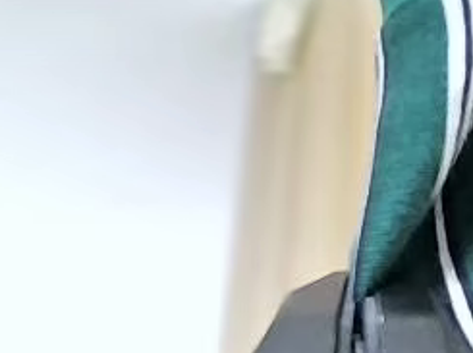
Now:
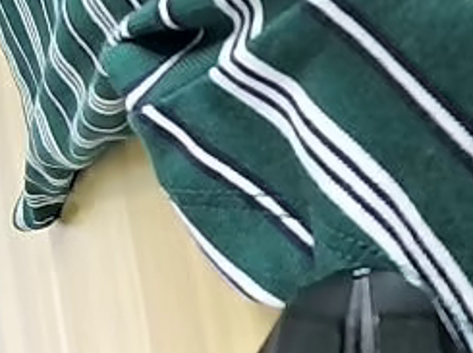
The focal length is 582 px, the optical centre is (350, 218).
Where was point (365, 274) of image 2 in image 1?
moved
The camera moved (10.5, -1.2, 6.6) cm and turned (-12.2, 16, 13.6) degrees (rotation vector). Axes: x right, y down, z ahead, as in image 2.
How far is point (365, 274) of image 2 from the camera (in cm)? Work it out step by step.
Match in image 1: it moved, so can't triangulate
Estimated depth ≈ 9.3 cm
